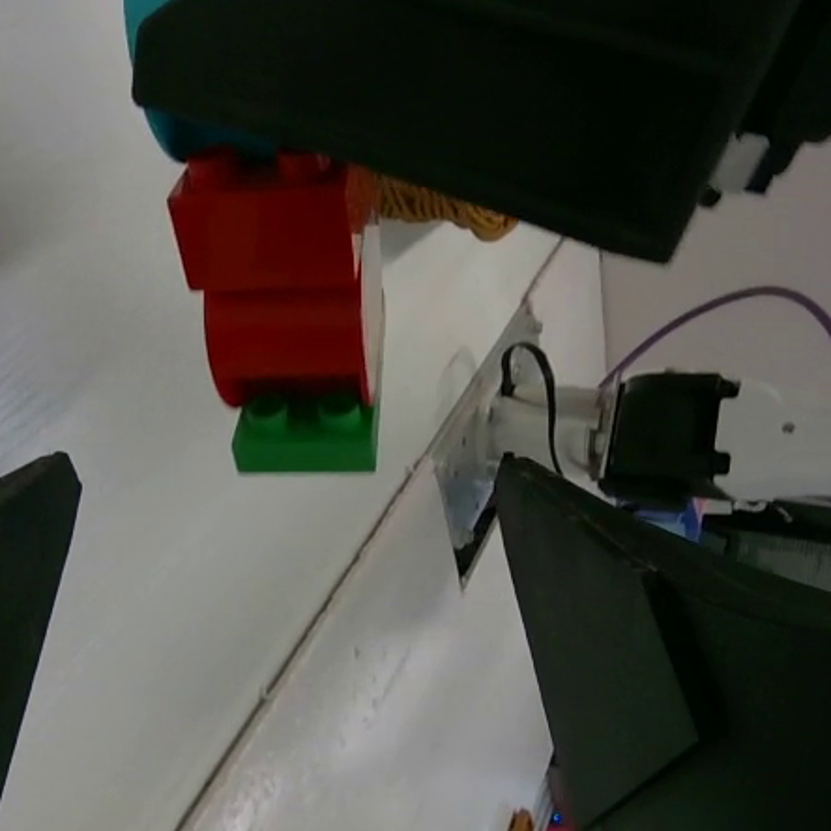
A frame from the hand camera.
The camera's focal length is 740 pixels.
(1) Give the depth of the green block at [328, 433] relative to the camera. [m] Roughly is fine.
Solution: Approx. 0.15 m.
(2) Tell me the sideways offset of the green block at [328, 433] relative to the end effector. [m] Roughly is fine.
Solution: Right: 0.01 m.
